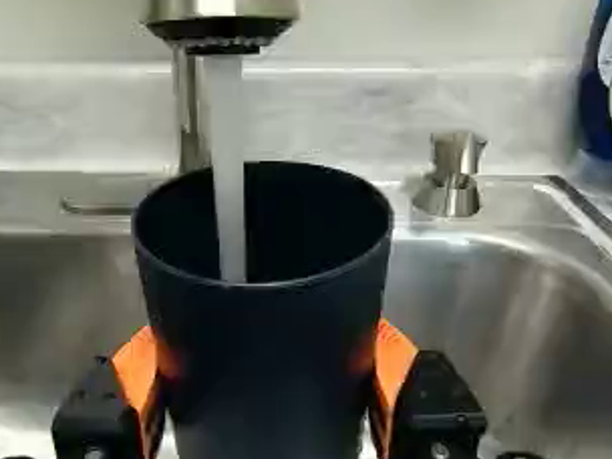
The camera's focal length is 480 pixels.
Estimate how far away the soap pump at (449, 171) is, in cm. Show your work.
Actual size: about 6.7 cm
Edge pixels: (444, 217), (454, 131)
Size in the image = sqrt((454 - 444)^2 + (217 - 131)^2) = 87 px
Distance = focal length * actual size / size in the image = 480 * 6.7 / 87 = 37.0 cm
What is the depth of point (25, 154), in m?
0.481
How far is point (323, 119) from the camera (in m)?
0.449
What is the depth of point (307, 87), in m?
0.437
